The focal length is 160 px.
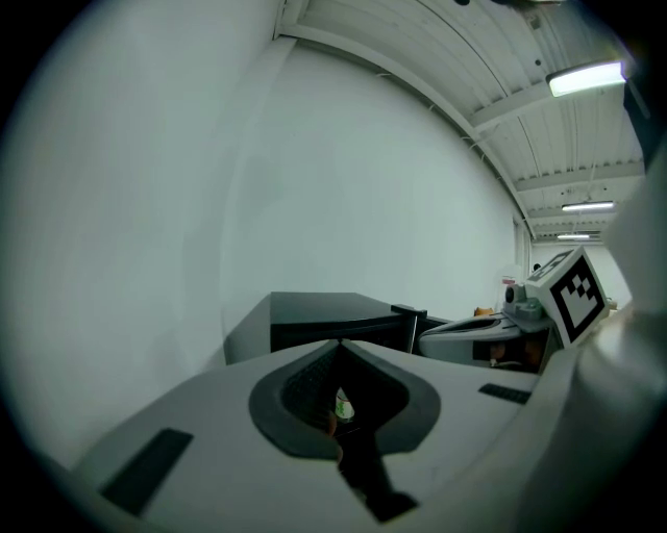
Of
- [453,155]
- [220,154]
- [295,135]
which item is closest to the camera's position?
[220,154]

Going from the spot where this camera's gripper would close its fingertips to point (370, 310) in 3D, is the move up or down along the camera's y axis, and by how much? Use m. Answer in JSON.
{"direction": "down", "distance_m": 0.078}

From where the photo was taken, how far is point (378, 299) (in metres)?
0.784

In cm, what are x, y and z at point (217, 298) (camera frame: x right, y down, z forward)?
(-40.9, 12.0, 45.0)

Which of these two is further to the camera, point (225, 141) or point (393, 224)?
point (393, 224)

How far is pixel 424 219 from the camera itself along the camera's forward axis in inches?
35.86

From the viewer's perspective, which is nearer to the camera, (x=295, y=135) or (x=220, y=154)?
(x=220, y=154)

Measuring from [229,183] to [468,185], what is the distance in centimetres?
190.2

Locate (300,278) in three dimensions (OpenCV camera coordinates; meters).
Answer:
(-0.153, 0.063, 0.632)

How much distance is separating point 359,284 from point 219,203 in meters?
0.664

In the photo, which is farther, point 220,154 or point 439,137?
point 439,137

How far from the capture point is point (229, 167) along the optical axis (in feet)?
1.502

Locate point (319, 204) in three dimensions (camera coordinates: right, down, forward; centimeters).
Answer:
(-8.0, -25.4, 65.3)

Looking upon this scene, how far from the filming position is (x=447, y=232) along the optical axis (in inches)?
40.08

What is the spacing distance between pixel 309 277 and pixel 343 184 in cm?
45.6

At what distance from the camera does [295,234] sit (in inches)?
24.31

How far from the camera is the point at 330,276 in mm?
683

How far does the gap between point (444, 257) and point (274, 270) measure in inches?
43.20

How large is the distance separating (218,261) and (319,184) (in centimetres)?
50.8

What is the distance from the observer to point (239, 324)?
535 millimetres

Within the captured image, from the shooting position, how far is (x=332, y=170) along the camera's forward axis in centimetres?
67.1

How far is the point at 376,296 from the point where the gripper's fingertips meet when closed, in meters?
0.704

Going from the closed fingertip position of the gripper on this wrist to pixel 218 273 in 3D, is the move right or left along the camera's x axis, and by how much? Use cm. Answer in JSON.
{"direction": "left", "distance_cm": 41.0}

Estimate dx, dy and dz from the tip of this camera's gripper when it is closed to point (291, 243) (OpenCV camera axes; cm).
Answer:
(-19.5, -13.4, 50.3)

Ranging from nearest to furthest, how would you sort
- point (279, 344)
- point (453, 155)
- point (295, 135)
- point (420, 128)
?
1. point (279, 344)
2. point (295, 135)
3. point (420, 128)
4. point (453, 155)

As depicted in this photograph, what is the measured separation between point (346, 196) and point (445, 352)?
0.706 meters

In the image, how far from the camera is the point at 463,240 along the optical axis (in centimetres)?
112.0
